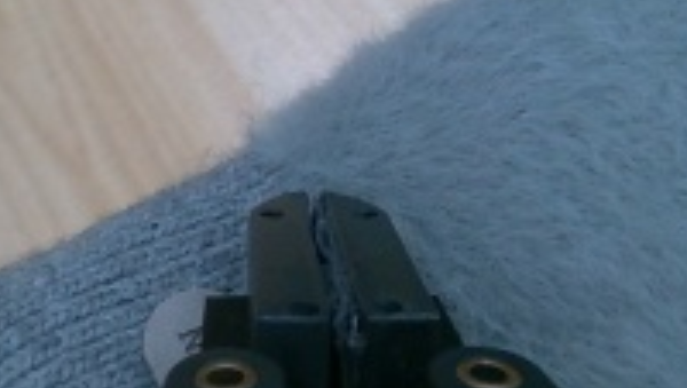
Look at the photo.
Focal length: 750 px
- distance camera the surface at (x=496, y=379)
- ~73 mm
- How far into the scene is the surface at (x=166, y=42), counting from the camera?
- ~158 mm
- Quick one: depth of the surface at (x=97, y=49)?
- ~156 mm
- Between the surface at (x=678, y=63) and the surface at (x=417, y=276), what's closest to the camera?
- The surface at (x=417, y=276)
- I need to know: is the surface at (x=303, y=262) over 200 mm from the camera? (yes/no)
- No
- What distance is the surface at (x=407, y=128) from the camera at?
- ~139 mm
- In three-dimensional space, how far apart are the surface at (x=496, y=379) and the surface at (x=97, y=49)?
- ~118 mm
